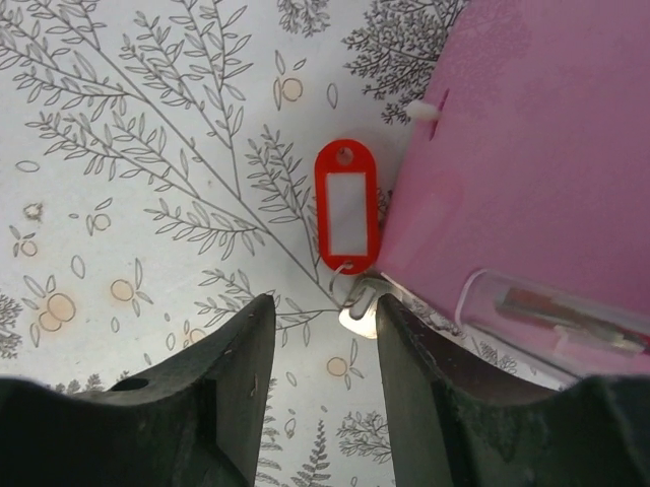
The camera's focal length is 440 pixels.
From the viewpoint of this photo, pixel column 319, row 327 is 17 cm away.
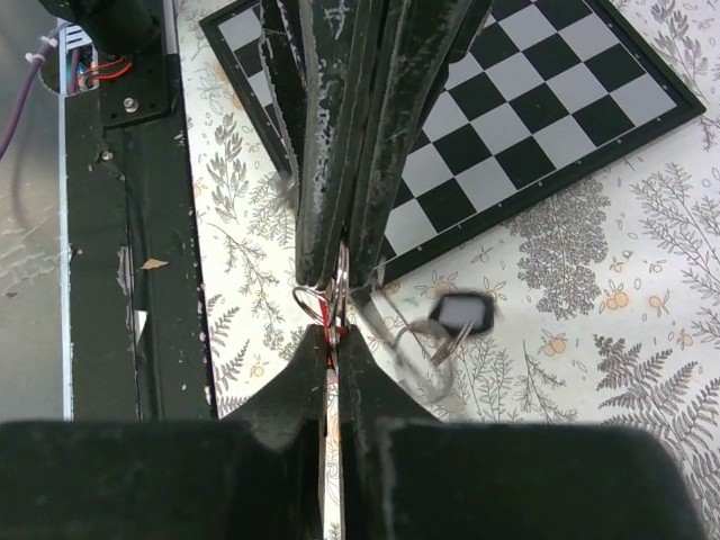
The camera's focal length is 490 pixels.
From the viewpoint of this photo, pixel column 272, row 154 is 41 cm away.
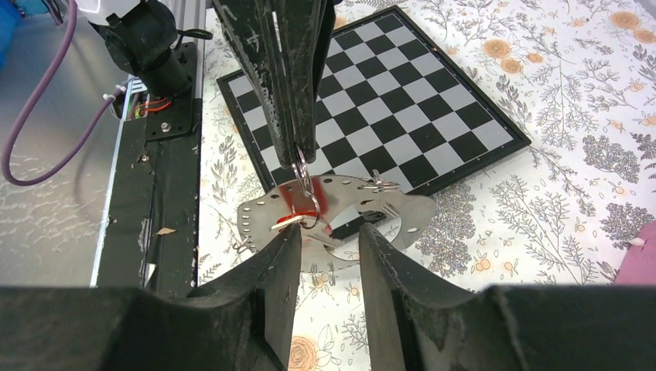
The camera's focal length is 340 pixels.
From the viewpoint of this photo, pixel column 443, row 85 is 46 cm away.
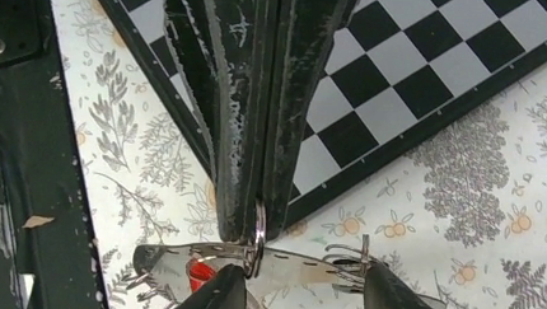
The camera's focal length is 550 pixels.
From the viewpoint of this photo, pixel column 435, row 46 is 44 cm away.
